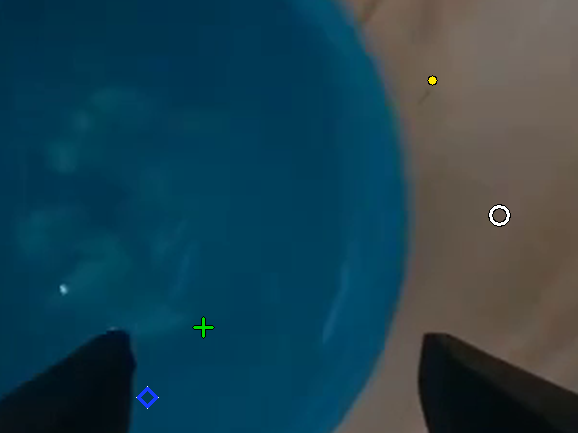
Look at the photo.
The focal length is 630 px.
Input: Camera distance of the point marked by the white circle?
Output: 18.4 centimetres
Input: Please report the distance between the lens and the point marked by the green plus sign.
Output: 18.2 centimetres
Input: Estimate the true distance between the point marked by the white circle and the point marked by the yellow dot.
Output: 4.4 centimetres
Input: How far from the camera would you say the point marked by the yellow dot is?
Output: 19.0 centimetres
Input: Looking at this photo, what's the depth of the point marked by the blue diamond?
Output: 17.2 centimetres
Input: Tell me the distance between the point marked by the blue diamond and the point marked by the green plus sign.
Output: 2.6 centimetres
